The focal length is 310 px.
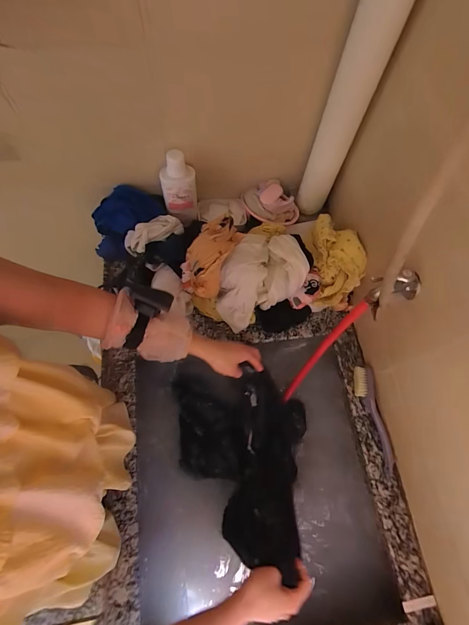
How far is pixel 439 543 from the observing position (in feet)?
1.863

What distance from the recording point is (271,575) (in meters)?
0.489

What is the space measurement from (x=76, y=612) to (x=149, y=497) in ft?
2.083

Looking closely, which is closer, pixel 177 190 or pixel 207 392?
pixel 177 190

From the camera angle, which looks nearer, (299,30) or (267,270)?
(299,30)

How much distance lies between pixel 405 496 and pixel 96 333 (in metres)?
0.667

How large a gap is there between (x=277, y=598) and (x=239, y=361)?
0.370 metres

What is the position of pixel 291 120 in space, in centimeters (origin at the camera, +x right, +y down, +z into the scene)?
(11.9, -40.2, 64.4)

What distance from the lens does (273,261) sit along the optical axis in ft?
2.215

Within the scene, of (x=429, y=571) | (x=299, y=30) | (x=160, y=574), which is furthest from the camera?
(x=160, y=574)

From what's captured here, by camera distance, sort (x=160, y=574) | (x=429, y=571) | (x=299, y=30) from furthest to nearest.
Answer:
(x=160, y=574) > (x=429, y=571) > (x=299, y=30)

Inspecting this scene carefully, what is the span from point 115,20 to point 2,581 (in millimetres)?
671

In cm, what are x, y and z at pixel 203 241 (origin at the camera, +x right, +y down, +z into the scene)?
(-6.2, -14.2, 61.4)

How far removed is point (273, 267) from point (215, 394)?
34.7cm

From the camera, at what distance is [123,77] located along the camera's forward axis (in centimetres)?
53.2

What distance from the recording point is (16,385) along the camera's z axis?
0.985 feet

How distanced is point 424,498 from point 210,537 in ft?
1.478

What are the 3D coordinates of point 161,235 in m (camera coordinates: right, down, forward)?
(-0.163, -0.173, 0.686)

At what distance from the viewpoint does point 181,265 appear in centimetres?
66.7

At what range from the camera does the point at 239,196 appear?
82.5 cm

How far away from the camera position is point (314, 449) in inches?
29.98

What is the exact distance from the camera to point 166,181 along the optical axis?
686 mm
